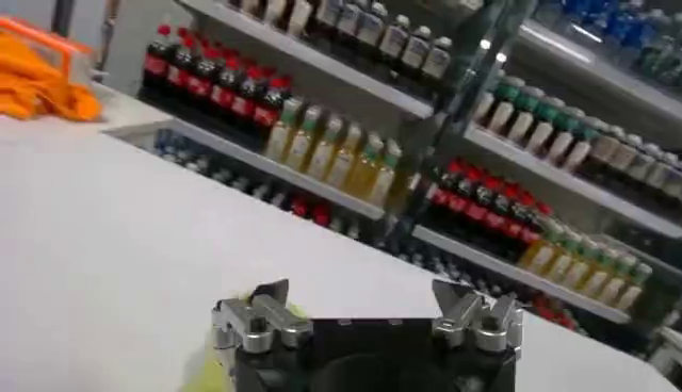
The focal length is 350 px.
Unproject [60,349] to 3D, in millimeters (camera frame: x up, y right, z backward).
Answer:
(-105, -198, -245)

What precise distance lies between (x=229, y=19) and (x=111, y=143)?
0.621m

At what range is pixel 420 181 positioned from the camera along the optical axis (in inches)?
41.10

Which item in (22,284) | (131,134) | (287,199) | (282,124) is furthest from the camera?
(287,199)

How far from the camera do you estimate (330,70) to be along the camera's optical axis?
106.7 cm

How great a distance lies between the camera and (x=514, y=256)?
4.096 ft

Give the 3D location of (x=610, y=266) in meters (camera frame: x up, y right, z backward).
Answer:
(-0.236, 0.955, -1.243)

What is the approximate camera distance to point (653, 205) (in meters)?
1.240

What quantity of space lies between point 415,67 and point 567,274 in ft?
2.962

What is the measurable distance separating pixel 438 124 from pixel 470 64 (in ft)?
0.585

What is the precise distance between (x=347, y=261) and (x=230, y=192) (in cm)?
23.6

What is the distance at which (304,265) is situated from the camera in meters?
0.492

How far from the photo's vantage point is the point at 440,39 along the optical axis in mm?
1088

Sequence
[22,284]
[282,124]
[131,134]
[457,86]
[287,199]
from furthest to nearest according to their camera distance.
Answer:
[287,199], [282,124], [457,86], [131,134], [22,284]

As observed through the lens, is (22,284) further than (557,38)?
No

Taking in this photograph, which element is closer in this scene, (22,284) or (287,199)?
(22,284)

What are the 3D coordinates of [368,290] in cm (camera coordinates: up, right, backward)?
(-12.9, 3.8, -50.8)

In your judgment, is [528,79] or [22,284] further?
[528,79]

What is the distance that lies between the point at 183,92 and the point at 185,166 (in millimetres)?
232

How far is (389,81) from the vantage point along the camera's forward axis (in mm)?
1113

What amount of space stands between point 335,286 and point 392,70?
84.7cm

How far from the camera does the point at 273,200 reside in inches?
48.57

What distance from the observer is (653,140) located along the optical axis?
4.440ft
